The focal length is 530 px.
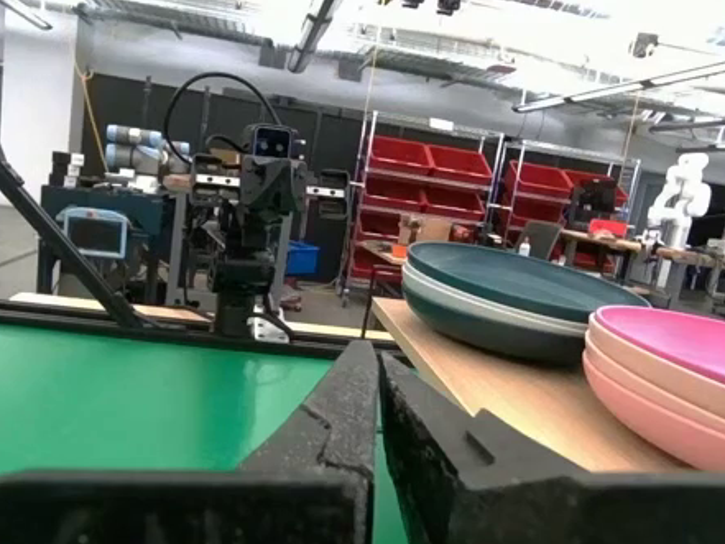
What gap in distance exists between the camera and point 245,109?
425.8 cm

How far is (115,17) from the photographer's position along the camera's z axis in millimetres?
4514

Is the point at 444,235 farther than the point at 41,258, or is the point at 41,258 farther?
the point at 444,235

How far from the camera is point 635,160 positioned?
501.1 cm

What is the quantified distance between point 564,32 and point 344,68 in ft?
6.12

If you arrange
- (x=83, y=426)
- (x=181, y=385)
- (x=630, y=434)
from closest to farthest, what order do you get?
(x=630, y=434) < (x=83, y=426) < (x=181, y=385)

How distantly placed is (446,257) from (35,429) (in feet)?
1.29

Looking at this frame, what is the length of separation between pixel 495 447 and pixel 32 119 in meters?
5.40

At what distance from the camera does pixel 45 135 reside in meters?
4.43

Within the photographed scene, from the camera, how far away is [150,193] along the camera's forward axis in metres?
2.47

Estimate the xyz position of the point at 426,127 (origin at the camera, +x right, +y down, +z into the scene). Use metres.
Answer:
(0.521, -1.202, 4.475)

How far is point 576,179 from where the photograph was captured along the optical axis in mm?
4642

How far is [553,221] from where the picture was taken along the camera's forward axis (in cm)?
460.0

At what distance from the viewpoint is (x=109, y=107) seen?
384.3 centimetres

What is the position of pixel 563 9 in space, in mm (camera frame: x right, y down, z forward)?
(1436, -1898, 3941)

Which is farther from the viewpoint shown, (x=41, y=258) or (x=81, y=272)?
(x=41, y=258)

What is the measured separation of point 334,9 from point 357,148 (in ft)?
3.67

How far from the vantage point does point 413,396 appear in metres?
0.08

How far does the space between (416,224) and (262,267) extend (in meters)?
2.62

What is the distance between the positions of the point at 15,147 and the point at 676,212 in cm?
503.5

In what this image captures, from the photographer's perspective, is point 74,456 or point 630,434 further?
point 74,456

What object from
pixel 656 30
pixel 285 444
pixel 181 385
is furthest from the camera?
pixel 656 30

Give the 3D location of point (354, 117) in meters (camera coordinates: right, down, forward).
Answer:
(-0.076, -1.265, 4.360)
